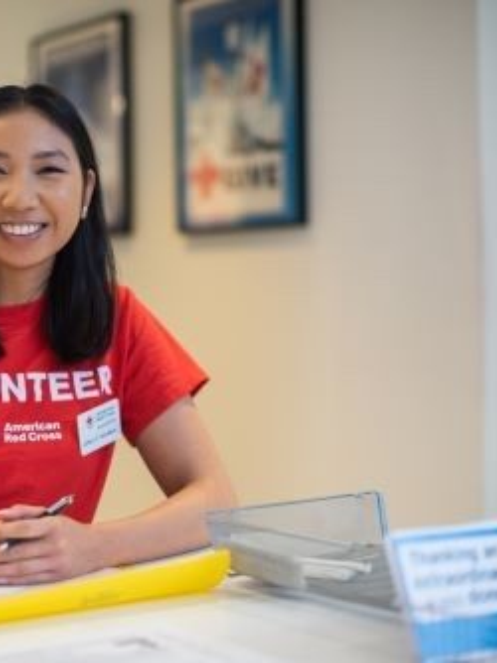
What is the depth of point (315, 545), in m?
1.381
